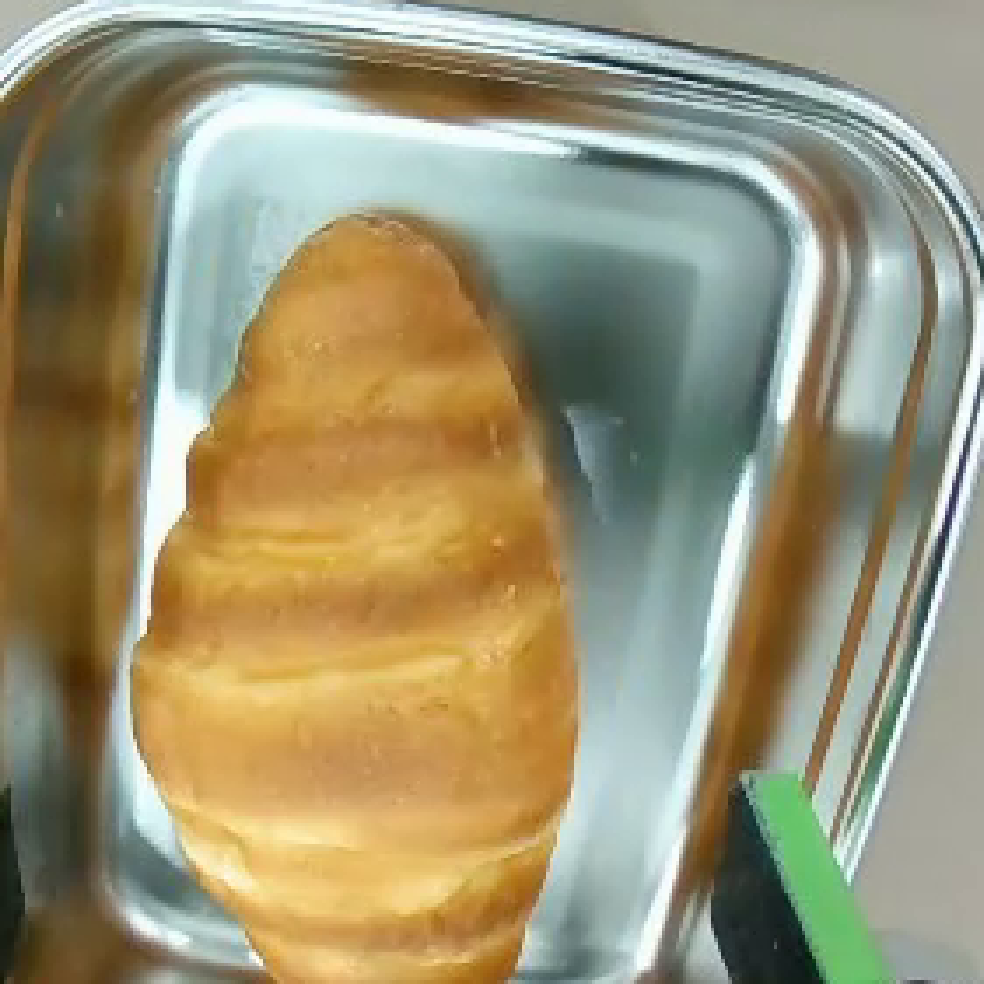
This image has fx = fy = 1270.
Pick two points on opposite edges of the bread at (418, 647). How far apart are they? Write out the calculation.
Real size ≈ 6.4 cm
Edge pixels: (155, 579), (579, 689)
Apparent size = √((579 - 155)² + (689 - 579)²) = 438 px
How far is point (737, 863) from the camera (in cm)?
11.9
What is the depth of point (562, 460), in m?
0.20
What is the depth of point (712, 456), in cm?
19.3
